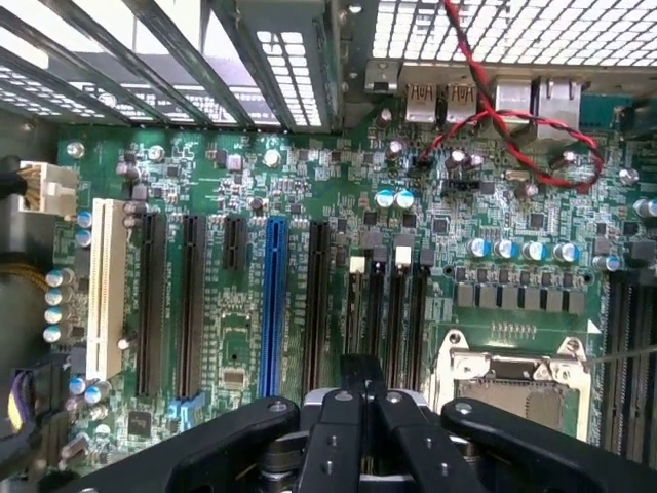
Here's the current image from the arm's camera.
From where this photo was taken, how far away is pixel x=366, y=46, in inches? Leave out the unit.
5.9

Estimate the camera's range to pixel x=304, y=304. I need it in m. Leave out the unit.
0.199

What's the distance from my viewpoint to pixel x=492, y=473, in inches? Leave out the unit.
3.8

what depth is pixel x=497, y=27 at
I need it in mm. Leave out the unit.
131

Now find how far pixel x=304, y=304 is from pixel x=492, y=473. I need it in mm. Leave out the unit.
118

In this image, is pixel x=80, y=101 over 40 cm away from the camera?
no

